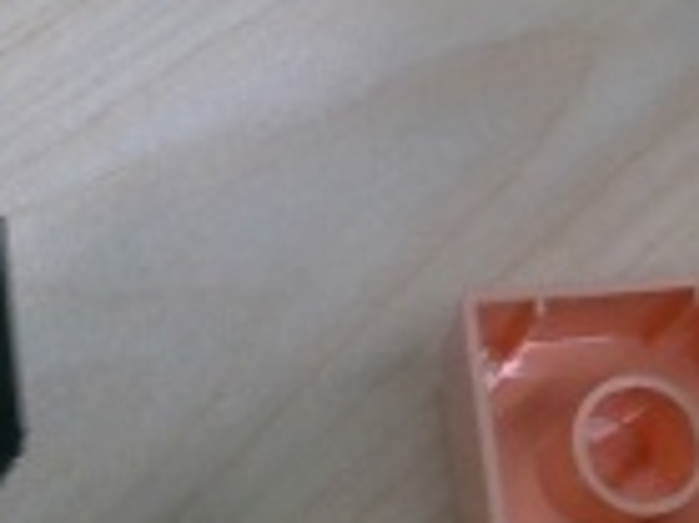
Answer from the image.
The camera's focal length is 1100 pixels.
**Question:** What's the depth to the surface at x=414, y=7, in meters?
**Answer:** I'd say 0.146 m.

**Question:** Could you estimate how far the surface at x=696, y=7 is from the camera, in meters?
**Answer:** Depth: 0.147 m.

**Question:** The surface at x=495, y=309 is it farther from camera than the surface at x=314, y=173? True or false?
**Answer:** false

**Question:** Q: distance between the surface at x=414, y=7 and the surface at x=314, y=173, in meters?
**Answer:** Roughly 0.028 m.

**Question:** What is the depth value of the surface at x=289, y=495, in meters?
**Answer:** That's 0.125 m.

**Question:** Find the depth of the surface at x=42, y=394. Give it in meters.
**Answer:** I'd estimate 0.128 m.

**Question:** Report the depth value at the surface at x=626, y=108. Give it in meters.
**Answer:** The surface at x=626, y=108 sits about 0.142 m away.

